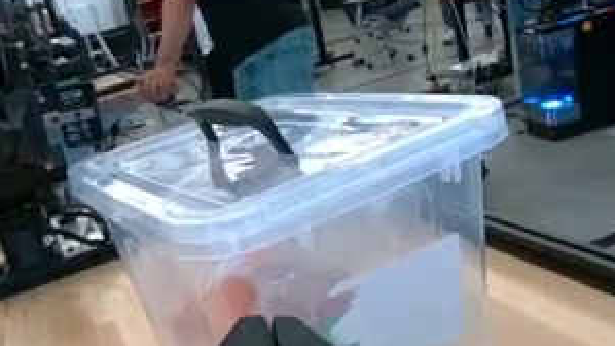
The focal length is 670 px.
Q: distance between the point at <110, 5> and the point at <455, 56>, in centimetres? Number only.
229.3
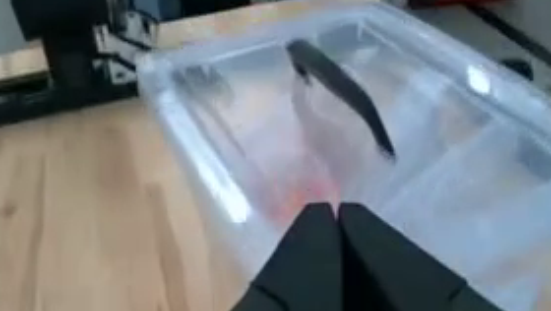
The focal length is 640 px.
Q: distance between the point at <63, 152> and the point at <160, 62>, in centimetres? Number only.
25.4
